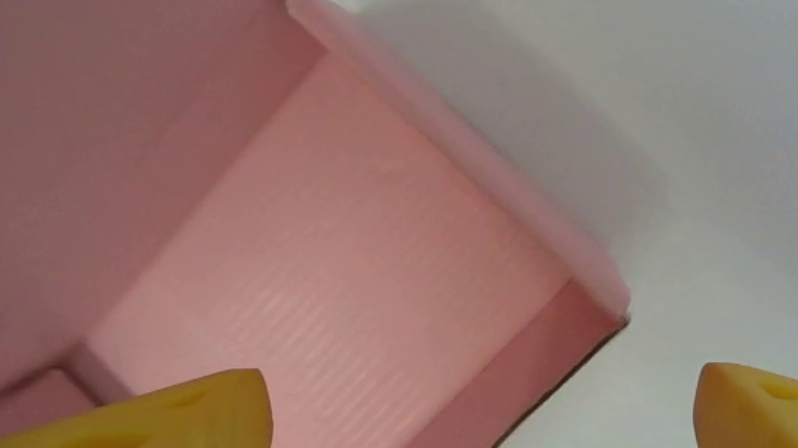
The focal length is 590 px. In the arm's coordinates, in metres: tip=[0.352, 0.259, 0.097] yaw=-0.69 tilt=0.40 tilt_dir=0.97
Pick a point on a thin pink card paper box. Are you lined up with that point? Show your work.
Thin pink card paper box: pixel (326, 265)
Going straight down, the gripper lands at: (493, 279)
Offset right in the image ≈ -0.049 m
Offset up in the image ≈ 0.003 m
Image right, in the arm's axes = (cos(yaw), sin(yaw)) = (cos(-0.69), sin(-0.69)) = (0.771, -0.637)
Image up, in the arm's axes = (-sin(yaw), cos(yaw)) = (0.637, 0.771)
Move = offset right × image right + offset up × image up = -0.049 × (0.771, -0.637) + 0.003 × (0.637, 0.771) = (-0.036, 0.034) m
Goal = tip + move = (0.352, 0.259) + (-0.036, 0.034) = (0.316, 0.293) m
Distance to move = √((-0.036)² + 0.034²) = 0.050 m
Lined up (within 0.02 m)? 0.050 ≥ 0.02, so no
